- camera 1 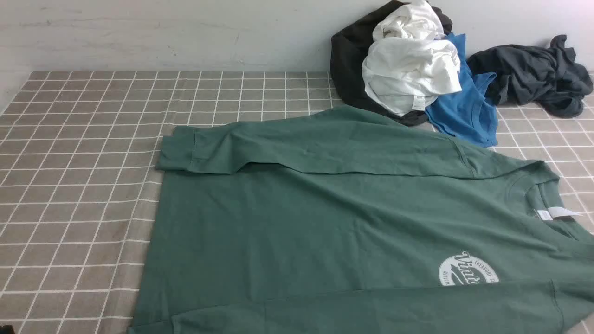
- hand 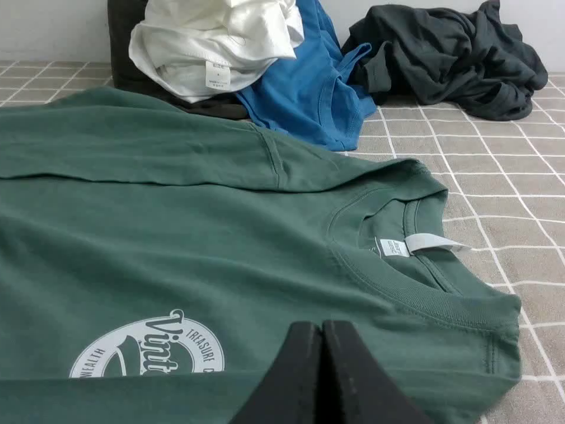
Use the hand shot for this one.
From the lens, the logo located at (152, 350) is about 31.5 cm away.
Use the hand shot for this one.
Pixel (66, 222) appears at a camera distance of 42.1 cm.
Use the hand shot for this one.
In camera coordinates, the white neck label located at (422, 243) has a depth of 39.9 cm.
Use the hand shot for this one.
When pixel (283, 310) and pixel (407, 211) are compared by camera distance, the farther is pixel (407, 211).
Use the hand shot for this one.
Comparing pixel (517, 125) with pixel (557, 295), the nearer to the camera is pixel (557, 295).
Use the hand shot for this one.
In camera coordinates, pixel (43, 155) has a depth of 49.3 cm.
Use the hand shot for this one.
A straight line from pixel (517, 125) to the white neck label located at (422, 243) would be 26.3 cm long.
